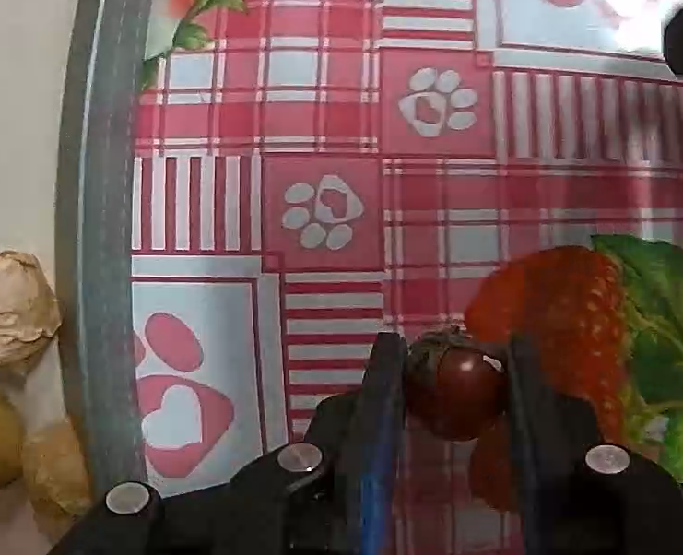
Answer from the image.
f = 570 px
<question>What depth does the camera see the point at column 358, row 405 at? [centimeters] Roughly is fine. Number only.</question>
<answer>10</answer>
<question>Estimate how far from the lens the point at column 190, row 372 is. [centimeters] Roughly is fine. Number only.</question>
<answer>14</answer>
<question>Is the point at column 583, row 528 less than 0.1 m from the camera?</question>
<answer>yes</answer>
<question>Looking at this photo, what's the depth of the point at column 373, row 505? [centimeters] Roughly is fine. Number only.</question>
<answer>8</answer>
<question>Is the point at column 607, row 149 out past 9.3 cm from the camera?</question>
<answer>yes</answer>
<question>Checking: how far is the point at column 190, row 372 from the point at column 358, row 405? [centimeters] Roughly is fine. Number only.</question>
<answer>6</answer>
